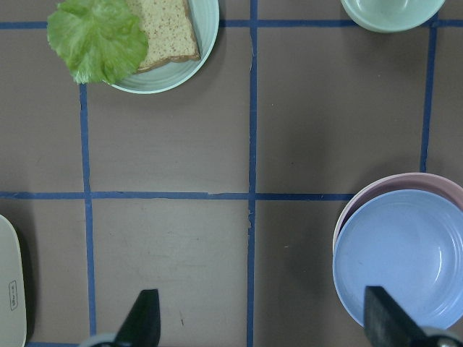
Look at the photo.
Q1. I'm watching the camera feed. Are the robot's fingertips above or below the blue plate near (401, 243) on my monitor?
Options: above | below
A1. below

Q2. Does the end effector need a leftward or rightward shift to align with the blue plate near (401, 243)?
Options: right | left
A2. right

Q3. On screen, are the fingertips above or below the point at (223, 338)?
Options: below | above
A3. above

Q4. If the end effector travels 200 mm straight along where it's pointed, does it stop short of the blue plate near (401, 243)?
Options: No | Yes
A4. Yes

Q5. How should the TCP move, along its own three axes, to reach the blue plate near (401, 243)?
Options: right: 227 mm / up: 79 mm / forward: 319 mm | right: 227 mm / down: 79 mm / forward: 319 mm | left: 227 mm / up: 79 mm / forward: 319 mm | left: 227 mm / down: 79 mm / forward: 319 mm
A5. right: 227 mm / down: 79 mm / forward: 319 mm

